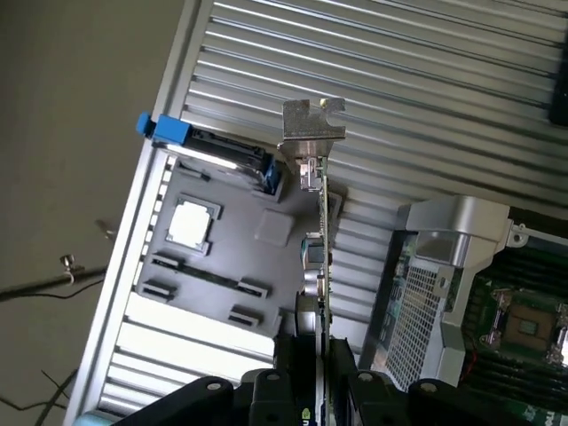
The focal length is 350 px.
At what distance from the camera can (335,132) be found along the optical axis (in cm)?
13.5

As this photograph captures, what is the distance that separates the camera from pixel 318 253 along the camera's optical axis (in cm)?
15.2

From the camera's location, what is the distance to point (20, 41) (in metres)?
1.356

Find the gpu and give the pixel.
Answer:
(321,256)

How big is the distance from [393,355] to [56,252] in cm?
135.3

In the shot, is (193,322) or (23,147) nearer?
(193,322)

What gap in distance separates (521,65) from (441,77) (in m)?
0.105

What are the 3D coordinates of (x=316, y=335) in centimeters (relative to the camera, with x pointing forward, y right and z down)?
(13.5, 1.3, 4.6)

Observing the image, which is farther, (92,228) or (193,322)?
(92,228)

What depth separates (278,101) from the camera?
44.9cm

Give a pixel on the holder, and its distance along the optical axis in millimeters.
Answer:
(221, 256), 436 millimeters

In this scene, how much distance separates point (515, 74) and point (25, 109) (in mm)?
1595

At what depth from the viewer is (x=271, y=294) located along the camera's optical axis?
1.418 feet

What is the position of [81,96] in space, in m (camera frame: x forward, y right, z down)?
(1.329, -0.777, -0.465)

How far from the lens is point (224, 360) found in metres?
0.435

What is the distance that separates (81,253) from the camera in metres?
1.294

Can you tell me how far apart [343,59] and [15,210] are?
55.85 inches

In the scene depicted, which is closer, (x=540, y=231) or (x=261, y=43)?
(x=540, y=231)

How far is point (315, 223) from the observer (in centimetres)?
43.4
